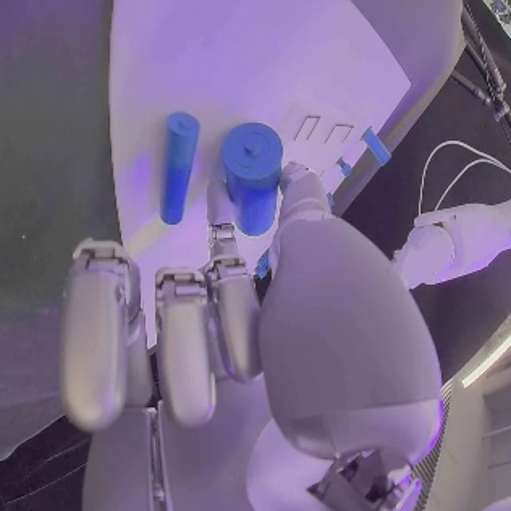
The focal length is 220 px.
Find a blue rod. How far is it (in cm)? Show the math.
Position in the image: (180, 164)
Edges: (172, 224), (185, 113)
Apparent span = √((185 - 172)² + (224 - 113)²) = 112 px
Actual span ≈ 4.8 cm
Distance = focal length × actual span / apparent span = 220 × 4.8 / 112 = 9.4 cm
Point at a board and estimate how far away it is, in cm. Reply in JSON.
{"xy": [246, 2], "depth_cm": 6.6}
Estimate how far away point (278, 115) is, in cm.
13.2
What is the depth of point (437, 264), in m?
0.325
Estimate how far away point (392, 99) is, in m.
0.259
